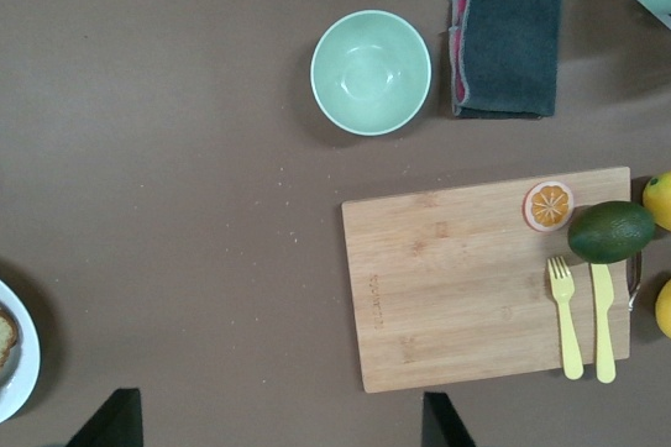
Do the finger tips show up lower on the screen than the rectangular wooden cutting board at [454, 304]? Yes.
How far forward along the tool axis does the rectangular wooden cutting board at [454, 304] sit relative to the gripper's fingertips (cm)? 39.5 cm or so.
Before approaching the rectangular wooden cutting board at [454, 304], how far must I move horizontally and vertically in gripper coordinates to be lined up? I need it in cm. The gripper should go 17.6 cm right and 7.6 cm down.
